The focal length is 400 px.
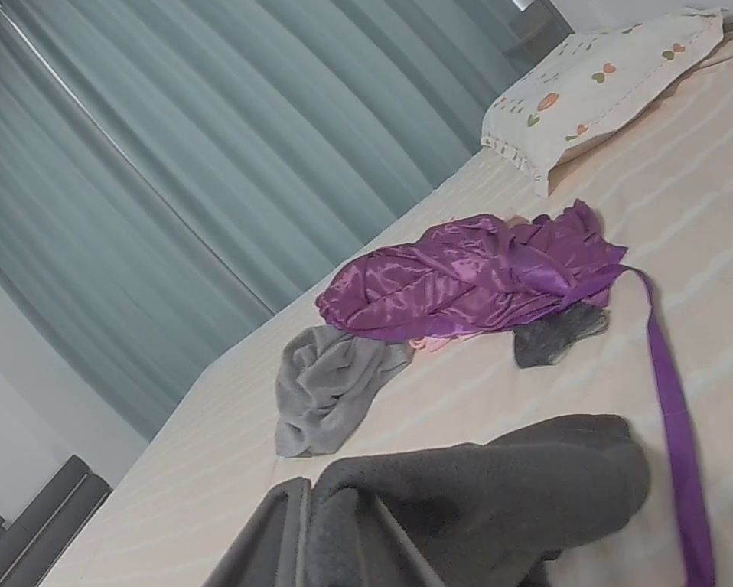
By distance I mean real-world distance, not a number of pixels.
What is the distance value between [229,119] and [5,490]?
2.672 m

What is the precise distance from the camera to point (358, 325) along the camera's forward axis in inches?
21.12

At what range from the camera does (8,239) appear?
1974 mm

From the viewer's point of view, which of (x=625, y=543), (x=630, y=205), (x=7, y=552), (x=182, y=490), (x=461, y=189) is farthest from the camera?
(x=7, y=552)

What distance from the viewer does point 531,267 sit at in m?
0.408

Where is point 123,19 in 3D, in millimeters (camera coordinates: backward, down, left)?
(-1368, -1267, 1079)

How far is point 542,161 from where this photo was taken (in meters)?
0.624

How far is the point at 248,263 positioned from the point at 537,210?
1.501 m

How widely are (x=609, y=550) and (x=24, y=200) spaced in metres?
2.838

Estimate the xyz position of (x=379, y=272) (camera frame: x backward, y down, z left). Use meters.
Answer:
(-0.556, -0.029, -0.019)

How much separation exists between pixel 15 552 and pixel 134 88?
2.615 m

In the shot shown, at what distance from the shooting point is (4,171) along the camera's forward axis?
176.3cm

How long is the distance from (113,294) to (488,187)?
2.113 metres

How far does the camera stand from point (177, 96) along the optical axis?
1525 mm

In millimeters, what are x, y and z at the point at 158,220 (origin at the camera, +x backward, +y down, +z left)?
(-1797, -369, 1039)

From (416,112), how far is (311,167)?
0.487 m

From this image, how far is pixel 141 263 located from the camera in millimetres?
1913

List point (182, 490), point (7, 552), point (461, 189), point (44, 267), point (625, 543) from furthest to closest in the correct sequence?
point (44, 267) → point (7, 552) → point (461, 189) → point (182, 490) → point (625, 543)

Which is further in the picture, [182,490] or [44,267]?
[44,267]

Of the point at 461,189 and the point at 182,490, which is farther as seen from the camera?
the point at 461,189

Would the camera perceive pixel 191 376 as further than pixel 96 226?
Yes

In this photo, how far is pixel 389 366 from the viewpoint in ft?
1.758

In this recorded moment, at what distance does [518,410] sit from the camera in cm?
33.3
